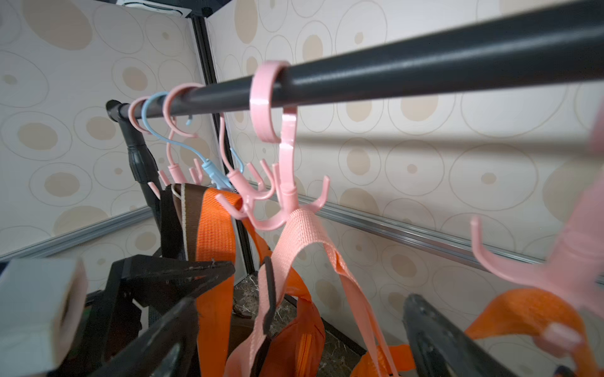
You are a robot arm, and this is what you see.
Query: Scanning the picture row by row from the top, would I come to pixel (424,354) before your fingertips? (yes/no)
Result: No.
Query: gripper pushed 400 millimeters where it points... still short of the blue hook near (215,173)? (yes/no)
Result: No.
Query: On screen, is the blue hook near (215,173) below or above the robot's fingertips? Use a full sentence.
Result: The blue hook near (215,173) appears above the robot's fingertips in the photo.
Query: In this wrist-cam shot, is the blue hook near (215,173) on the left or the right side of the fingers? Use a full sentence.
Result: The blue hook near (215,173) is positioned to the gripper's left.
